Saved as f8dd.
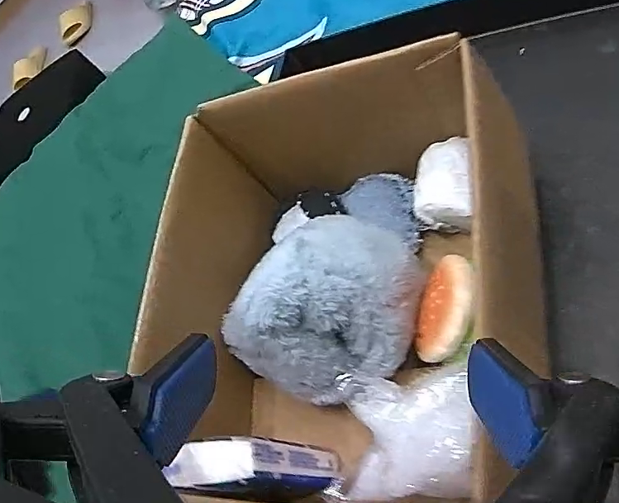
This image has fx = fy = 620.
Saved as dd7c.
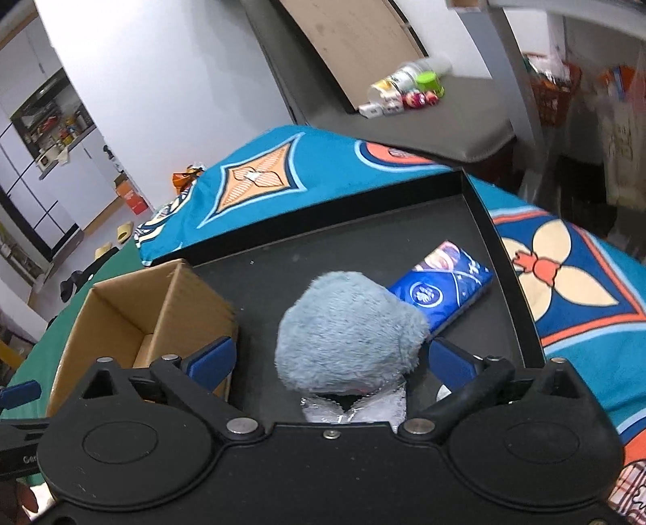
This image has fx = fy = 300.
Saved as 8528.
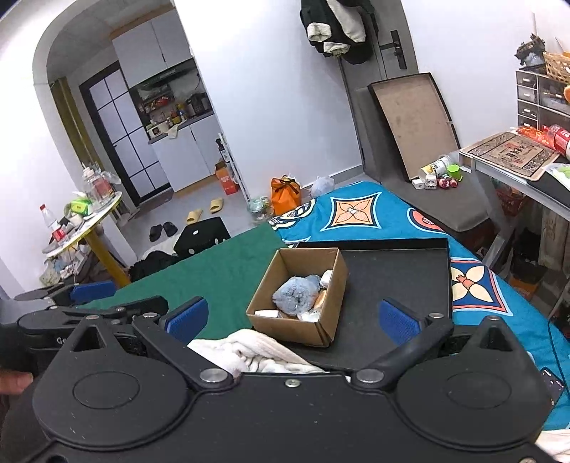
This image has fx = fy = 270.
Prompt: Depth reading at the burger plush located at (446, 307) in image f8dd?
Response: 0.242 m

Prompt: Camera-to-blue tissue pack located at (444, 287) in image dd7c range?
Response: 0.207 m

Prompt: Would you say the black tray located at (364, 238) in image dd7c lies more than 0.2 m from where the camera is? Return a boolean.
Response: true

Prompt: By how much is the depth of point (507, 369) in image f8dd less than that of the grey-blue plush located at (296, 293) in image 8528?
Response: 0.429 m

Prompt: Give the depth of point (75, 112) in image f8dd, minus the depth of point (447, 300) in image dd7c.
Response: 0.414 m

